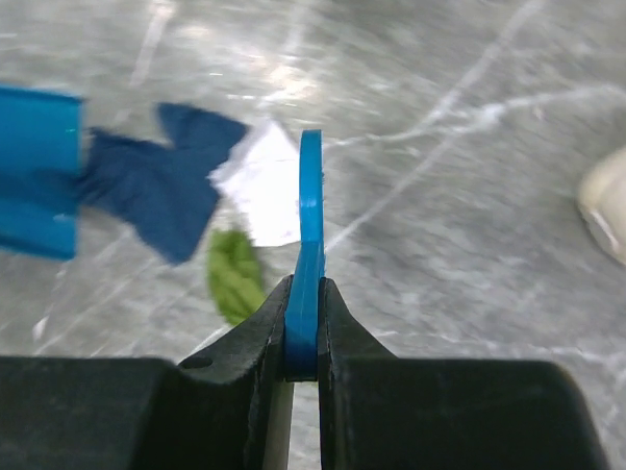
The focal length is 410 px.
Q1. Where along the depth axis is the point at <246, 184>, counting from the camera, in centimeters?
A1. 30.1 cm from the camera.

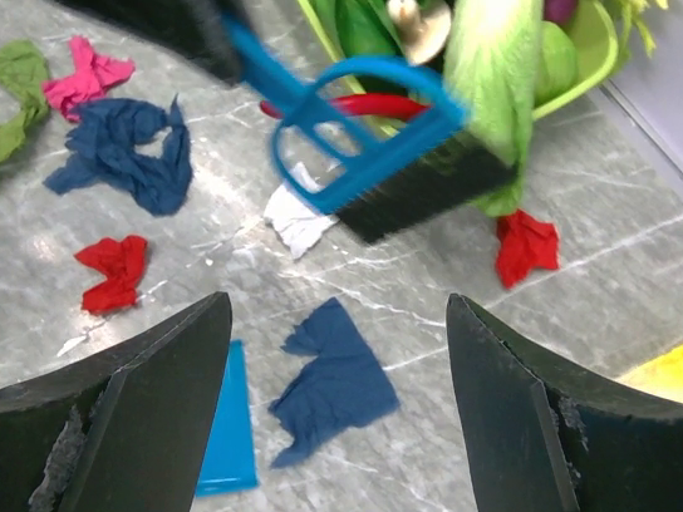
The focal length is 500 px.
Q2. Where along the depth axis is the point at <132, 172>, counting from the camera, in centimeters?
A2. 47.0 cm from the camera.

